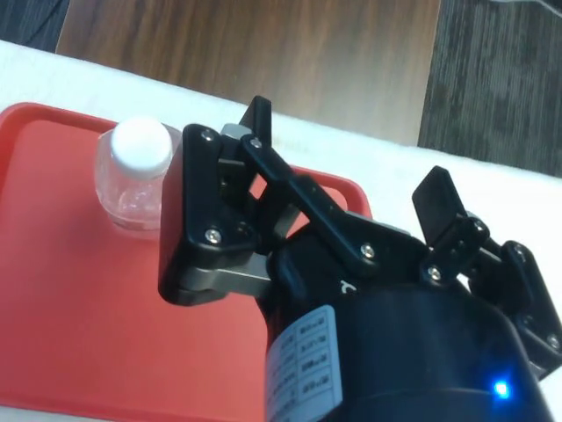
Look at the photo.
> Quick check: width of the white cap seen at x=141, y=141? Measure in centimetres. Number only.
3.2
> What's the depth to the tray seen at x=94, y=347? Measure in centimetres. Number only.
47.9
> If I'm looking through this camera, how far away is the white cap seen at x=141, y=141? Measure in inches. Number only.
11.3
